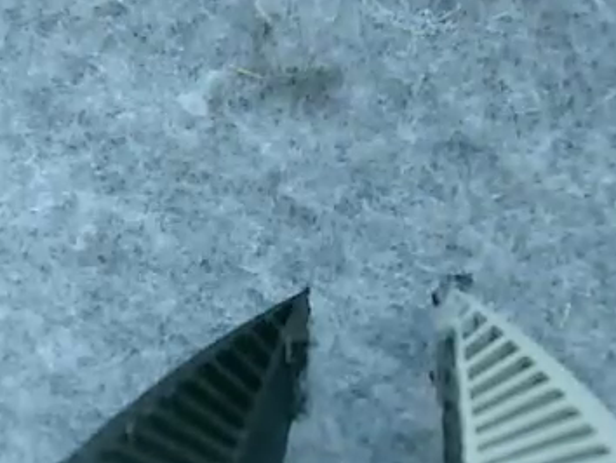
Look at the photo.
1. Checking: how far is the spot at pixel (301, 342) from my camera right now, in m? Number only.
0.124
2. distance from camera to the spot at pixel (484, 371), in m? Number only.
0.102
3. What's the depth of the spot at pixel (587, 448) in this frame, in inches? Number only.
3.4
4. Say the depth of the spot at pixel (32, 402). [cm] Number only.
14.0
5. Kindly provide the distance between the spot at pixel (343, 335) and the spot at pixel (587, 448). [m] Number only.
0.052
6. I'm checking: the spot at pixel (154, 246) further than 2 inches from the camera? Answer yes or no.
yes
